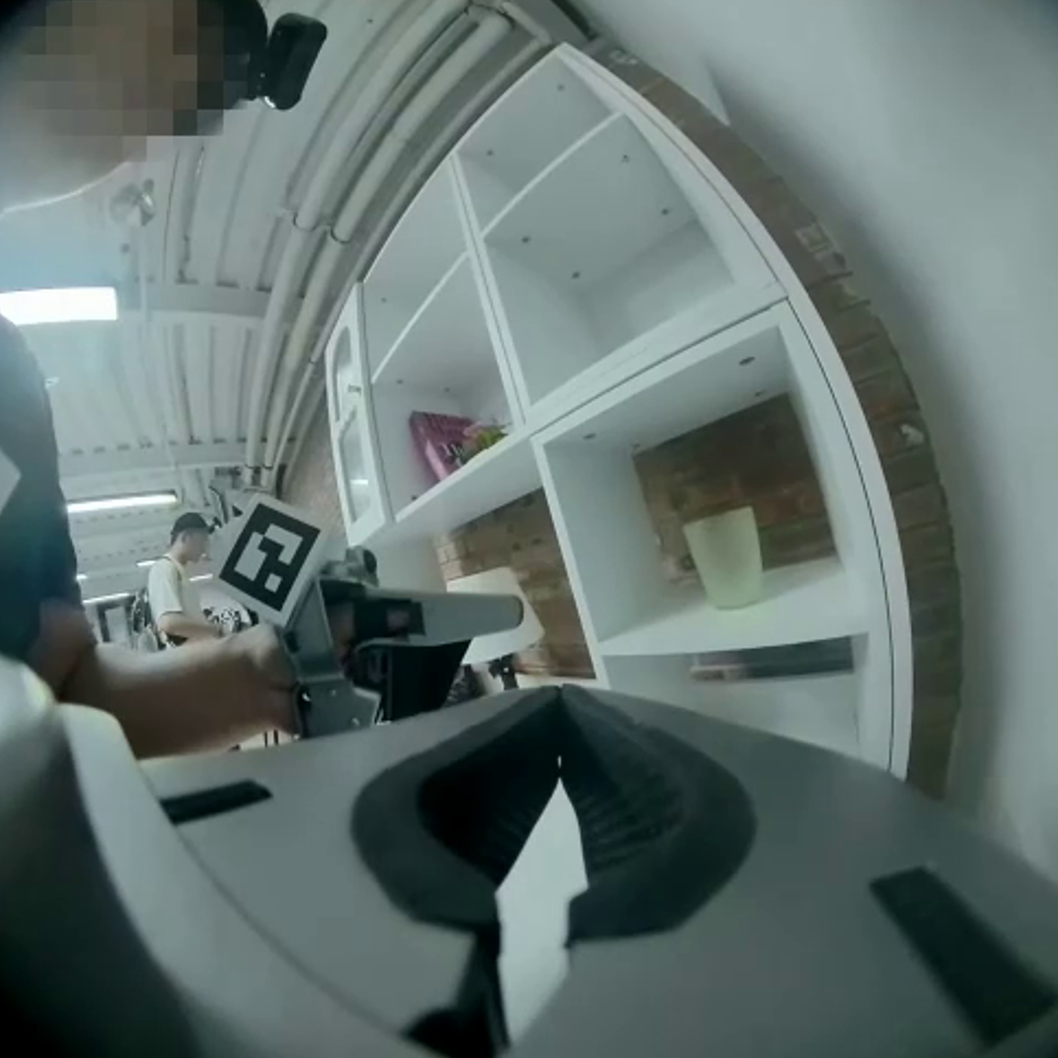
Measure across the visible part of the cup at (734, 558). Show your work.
Actual size ≈ 7.0 cm
Opposite edges: (696, 570), (762, 551)
Apparent size = √((762 − 696)² + (570 − 551)²) = 69 px
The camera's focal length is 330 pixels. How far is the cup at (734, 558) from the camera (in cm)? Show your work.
Distance from the camera = focal length × actual size ÷ apparent size = 330 × 7.0 ÷ 69 = 33.5 cm
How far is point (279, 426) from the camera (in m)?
1.918
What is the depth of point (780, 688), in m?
0.420
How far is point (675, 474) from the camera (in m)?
0.580
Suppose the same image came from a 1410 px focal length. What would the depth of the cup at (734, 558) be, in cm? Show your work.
Distance from the camera = focal length × actual size ÷ apparent size = 1410 × 7.0 ÷ 69 = 143.0 cm
